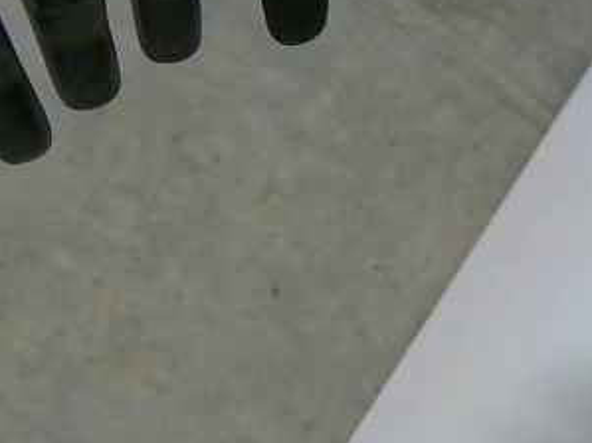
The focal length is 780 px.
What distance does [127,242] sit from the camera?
1.710 feet

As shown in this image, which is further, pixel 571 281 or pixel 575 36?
pixel 575 36

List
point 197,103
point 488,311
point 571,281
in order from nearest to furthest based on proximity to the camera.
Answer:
1. point 571,281
2. point 488,311
3. point 197,103

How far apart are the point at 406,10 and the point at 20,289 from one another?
32.0 cm

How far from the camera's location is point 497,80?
1.827 feet

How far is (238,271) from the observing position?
0.53m

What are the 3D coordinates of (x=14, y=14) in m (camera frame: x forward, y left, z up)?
(0.518, 0.178, 0.130)

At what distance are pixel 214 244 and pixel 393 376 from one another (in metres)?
0.15

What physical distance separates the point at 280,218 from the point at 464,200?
0.428ft

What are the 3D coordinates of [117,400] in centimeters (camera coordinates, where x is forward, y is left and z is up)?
(51.6, 12.0, -12.1)

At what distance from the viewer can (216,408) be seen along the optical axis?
523mm

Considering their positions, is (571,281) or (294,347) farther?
(294,347)

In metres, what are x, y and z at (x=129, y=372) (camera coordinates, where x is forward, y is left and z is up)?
(0.517, 0.112, -0.102)

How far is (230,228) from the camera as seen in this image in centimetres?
53.0

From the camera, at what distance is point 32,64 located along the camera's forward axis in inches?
20.45

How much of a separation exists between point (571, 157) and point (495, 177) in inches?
3.07

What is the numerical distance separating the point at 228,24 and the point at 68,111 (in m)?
0.12

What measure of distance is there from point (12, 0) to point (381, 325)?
1.047 ft

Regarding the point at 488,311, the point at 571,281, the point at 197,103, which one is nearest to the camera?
the point at 571,281

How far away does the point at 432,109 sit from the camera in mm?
550

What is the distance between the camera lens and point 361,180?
54.2 cm

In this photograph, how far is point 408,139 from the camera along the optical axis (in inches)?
21.54
